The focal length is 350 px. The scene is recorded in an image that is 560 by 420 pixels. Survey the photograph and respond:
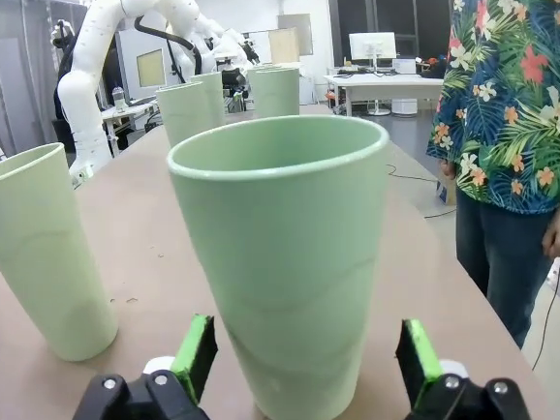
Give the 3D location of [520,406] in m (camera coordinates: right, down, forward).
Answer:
(0.064, 0.052, 0.066)

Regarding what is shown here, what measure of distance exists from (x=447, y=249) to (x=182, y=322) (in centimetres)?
26.8

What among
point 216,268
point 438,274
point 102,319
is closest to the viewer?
point 216,268

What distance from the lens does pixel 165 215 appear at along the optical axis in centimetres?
48.1

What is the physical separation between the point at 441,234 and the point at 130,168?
182.4 cm

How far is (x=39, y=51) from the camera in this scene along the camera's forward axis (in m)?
3.311

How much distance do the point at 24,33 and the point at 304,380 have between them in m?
4.711

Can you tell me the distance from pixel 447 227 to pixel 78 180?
200.2 centimetres

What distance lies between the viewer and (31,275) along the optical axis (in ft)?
0.593

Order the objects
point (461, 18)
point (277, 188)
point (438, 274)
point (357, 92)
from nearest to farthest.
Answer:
point (277, 188) → point (438, 274) → point (461, 18) → point (357, 92)

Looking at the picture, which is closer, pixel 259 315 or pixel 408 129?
pixel 259 315

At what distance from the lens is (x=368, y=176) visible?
0.336 feet

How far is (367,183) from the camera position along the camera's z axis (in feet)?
0.339

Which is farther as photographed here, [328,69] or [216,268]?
[328,69]

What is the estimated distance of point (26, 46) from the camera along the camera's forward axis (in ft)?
10.000

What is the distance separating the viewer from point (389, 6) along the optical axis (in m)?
5.594

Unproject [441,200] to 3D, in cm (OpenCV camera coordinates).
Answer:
(116.4, -7.1, 232.7)

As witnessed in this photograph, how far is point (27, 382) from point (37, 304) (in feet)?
0.321

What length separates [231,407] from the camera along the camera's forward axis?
0.200 m

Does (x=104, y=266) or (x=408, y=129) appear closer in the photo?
(x=104, y=266)

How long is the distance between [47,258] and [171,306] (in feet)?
0.452

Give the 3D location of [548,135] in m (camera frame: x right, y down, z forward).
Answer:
(0.409, -0.118, 0.410)

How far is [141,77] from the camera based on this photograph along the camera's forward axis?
10.450 ft
